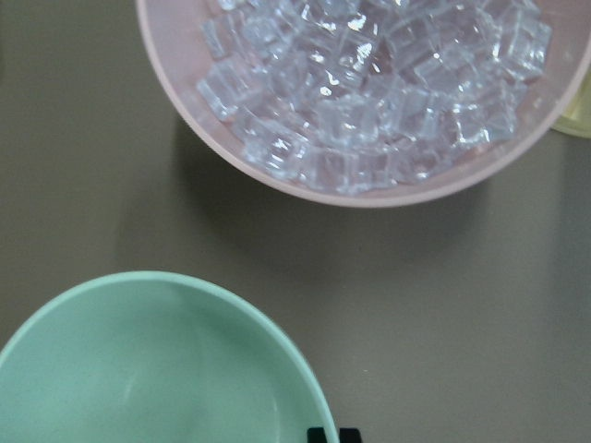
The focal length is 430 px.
[request] Depth to the point at [79, 257], please.
A: 10.8 inches
B: 6.5 inches
[reply] A: 10.8 inches
[request] Depth to the point at [534, 220], please.
A: 10.4 inches
B: 5.8 inches
C: 3.3 inches
D: 1.8 inches
[reply] A: 10.4 inches
[request] Report the depth value at the point at [461, 15].
A: 5.1 inches
B: 8.4 inches
C: 13.9 inches
[reply] B: 8.4 inches
[request] Please report the distance between the lens and the point at [231, 153].
A: 6.9 inches
B: 17.0 inches
C: 4.4 inches
D: 10.8 inches
[reply] A: 6.9 inches
